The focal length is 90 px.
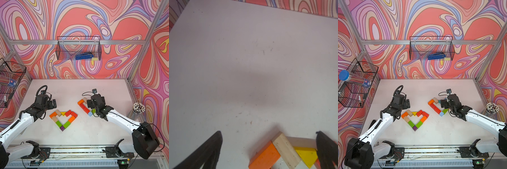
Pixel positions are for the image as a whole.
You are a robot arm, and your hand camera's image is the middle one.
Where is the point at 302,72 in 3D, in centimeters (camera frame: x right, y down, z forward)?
(15.0, -3.4, 26.8)

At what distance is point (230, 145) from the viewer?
0.734ft

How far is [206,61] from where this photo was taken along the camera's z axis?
299mm

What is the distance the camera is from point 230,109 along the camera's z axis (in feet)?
0.82

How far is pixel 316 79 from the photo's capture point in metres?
0.26

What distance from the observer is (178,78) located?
28.7 cm

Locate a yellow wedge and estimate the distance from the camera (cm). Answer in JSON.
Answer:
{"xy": [306, 156], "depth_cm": 17.8}

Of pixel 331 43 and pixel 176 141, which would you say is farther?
pixel 331 43

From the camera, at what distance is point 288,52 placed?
29.4 cm

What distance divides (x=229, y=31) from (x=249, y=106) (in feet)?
0.81

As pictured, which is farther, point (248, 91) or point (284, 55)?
point (284, 55)

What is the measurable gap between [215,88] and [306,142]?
26.1 cm

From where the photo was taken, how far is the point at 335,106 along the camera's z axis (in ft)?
0.75

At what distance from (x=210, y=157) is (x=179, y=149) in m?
0.20

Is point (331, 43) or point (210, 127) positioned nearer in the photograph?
point (210, 127)

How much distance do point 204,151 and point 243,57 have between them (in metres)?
0.25

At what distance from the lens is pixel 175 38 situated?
333 millimetres

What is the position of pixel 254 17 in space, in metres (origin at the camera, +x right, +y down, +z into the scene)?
(0.005, -0.232, 0.350)
